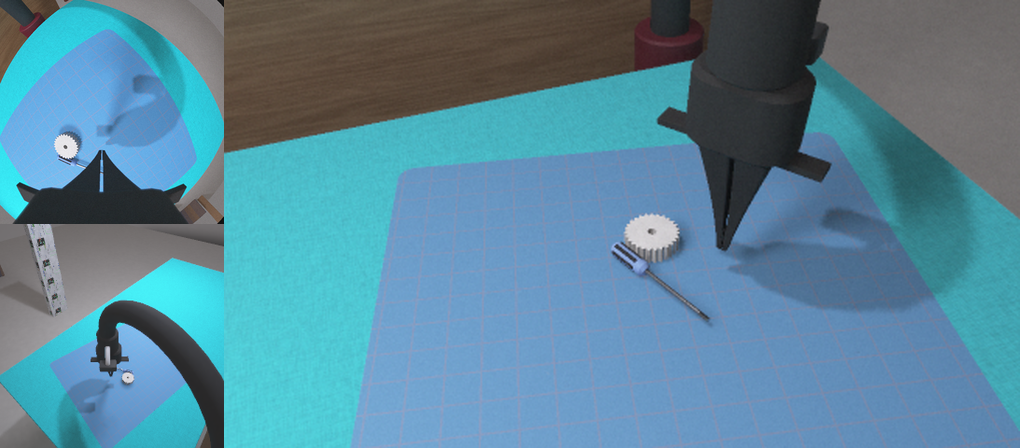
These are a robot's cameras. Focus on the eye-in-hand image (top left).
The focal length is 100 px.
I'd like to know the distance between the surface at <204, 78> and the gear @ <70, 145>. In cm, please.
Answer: 183.1 cm
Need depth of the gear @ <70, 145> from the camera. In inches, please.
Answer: 6.2 in
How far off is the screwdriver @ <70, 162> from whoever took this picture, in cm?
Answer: 16.0 cm
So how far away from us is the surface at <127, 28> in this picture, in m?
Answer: 0.170 m
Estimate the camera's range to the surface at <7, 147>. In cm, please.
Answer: 16.4 cm
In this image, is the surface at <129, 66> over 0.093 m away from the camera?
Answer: Yes
